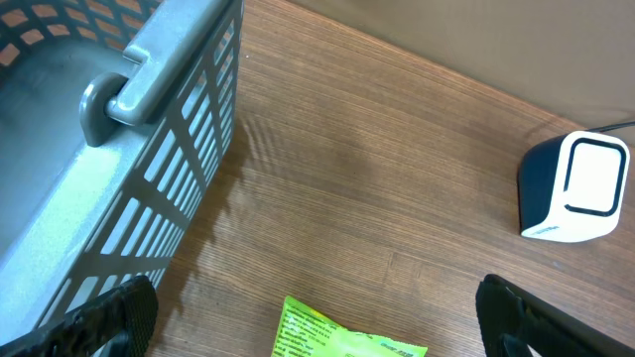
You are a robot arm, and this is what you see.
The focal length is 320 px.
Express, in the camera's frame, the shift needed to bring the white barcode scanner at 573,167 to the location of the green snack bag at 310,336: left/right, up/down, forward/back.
Left by 29.4 cm, down by 16.5 cm and back by 4.9 cm
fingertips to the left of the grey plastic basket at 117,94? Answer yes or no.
No
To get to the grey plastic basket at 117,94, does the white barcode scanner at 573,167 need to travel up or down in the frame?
Up
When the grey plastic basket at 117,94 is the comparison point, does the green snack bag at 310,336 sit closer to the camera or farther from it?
Farther
